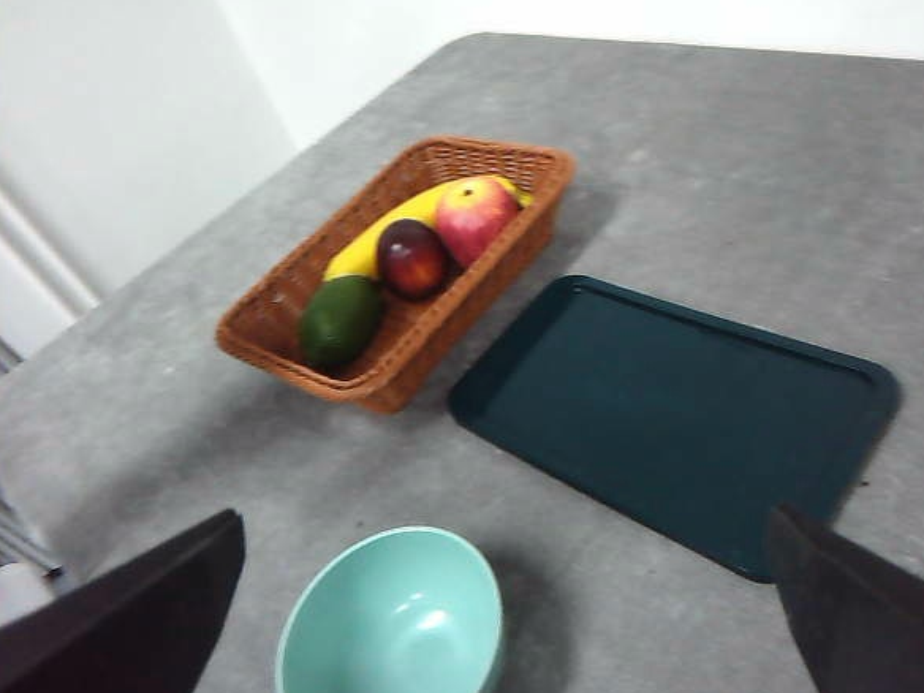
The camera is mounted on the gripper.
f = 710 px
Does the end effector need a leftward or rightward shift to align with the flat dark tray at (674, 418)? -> right
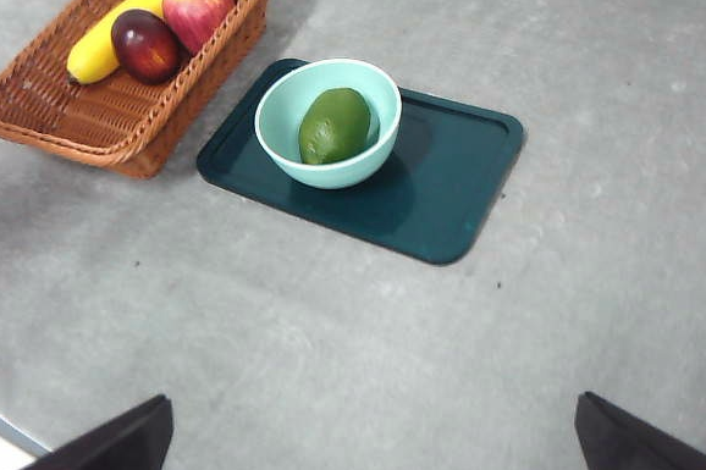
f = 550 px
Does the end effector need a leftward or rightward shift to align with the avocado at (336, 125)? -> left
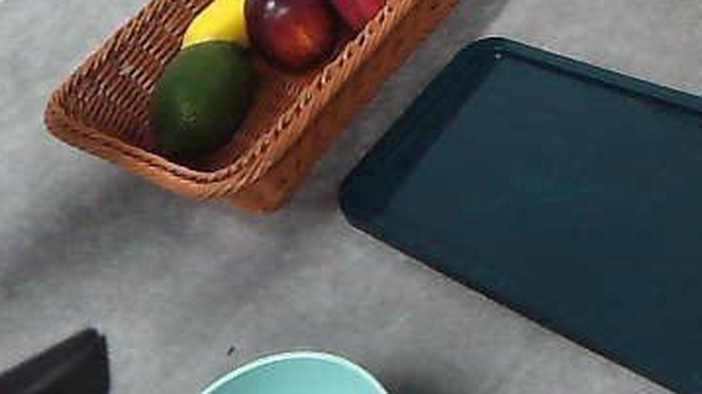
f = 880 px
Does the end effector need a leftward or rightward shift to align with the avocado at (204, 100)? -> left
